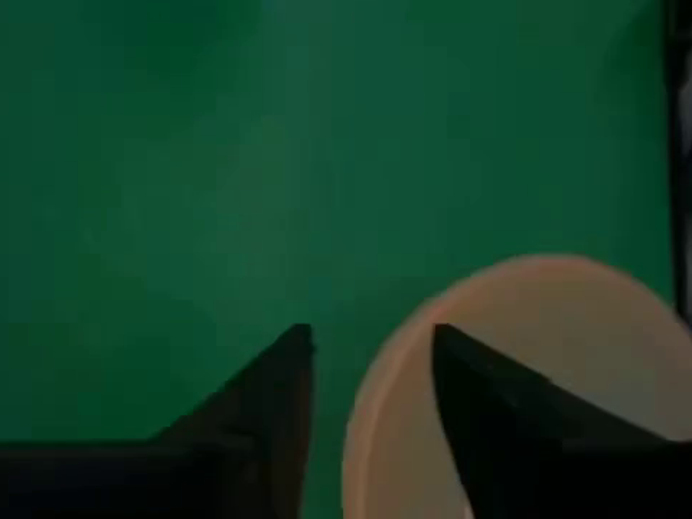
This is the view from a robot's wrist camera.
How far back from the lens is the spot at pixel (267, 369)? 3.1 in
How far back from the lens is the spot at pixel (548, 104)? 11.9 in
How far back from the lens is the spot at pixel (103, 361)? 7.5 in
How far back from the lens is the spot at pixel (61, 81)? 7.8 in
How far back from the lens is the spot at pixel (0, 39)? 7.6 in
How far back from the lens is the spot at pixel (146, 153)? 8.2 in
